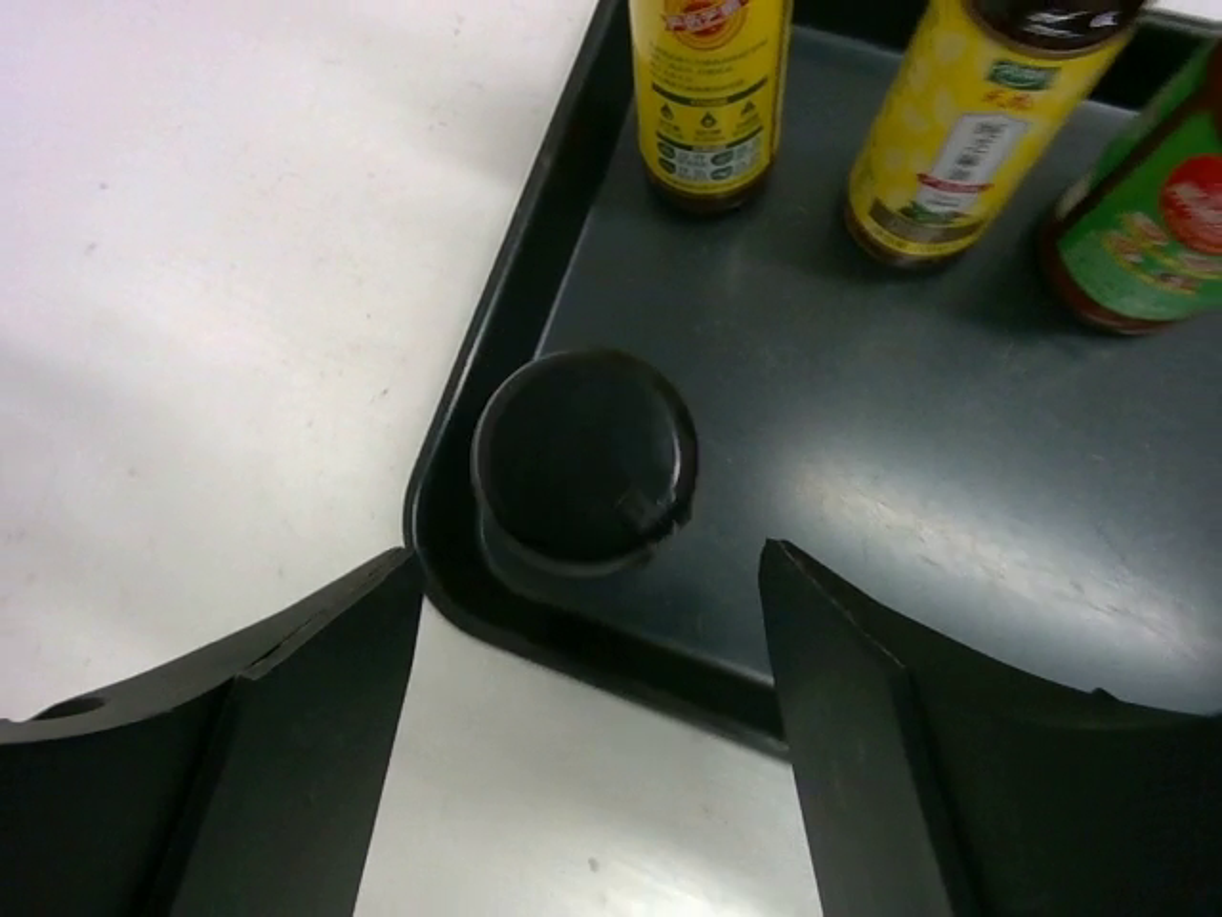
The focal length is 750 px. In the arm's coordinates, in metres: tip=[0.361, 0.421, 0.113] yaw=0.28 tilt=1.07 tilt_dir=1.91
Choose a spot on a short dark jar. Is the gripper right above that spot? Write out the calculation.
Short dark jar: at (583, 459)
Where the gripper would land: (589, 562)
Offset right in the image ≈ 0.003 m
Offset up in the image ≈ 0.017 m
Image right, in the arm's axes = (cos(yaw), sin(yaw)) = (cos(0.28), sin(0.28)) = (0.961, 0.276)
Image up, in the arm's axes = (-sin(yaw), cos(yaw)) = (-0.276, 0.961)
Move = offset right · image right + offset up · image up = 0.003 · (0.961, 0.276) + 0.017 · (-0.276, 0.961) = (-0.002, 0.017) m
New position = tip + move = (0.361, 0.421) + (-0.002, 0.017) = (0.359, 0.438) m
Distance to move = √((-0.002)² + 0.017²) = 0.017 m
Lined up (within 0.02 m)? 0.017 < 0.02, so yes
